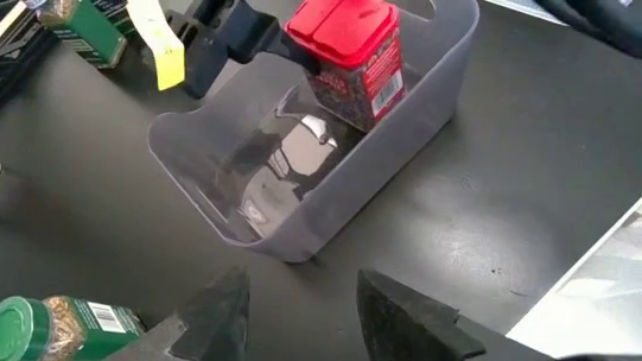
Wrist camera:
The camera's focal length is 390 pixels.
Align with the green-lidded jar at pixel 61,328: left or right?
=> Left, I think.
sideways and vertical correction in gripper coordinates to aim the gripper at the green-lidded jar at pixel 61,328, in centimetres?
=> It's 14.0 cm to the left and 9.3 cm down in the gripper's frame.
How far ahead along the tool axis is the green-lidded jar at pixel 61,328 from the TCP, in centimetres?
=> 10.5 cm more.
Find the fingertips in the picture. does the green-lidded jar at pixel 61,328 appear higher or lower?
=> In the picture, the green-lidded jar at pixel 61,328 appears lower than the fingertips.
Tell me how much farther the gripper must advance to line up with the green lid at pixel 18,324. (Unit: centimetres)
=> 9.4 cm.
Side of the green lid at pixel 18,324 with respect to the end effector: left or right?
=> The answer is left.
